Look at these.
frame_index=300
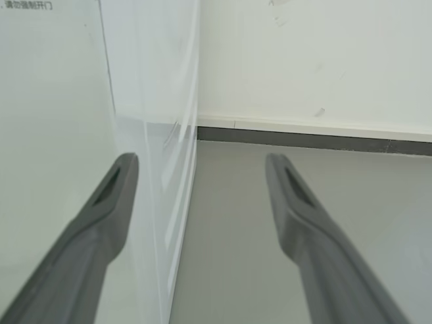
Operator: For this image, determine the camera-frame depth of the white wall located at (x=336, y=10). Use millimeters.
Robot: About 685mm.
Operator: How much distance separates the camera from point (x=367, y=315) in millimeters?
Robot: About 64mm.
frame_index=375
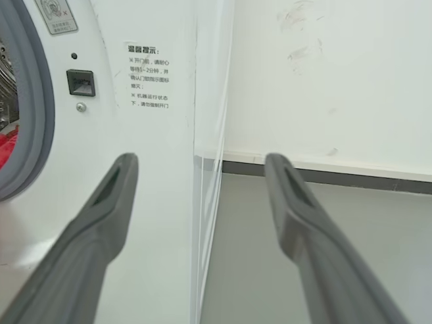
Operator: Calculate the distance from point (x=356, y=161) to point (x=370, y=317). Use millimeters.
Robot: About 933mm.
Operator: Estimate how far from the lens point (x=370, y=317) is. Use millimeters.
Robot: About 65mm.
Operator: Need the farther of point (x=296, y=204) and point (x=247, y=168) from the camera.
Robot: Point (x=247, y=168).
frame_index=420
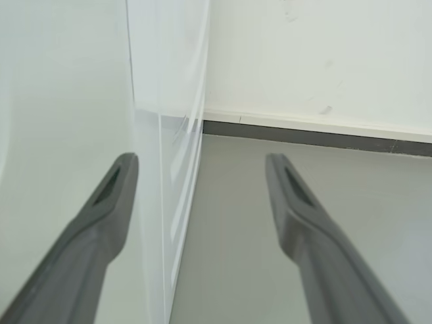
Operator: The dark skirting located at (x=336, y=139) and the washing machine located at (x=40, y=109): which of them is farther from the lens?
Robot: The dark skirting.
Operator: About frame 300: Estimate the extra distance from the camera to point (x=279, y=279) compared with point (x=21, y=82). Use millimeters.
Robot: About 417mm.
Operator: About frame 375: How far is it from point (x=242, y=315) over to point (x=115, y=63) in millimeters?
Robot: About 545mm.
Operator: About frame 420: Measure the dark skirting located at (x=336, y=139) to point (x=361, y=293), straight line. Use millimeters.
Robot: About 846mm.
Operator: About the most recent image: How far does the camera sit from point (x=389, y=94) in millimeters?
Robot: About 779mm.
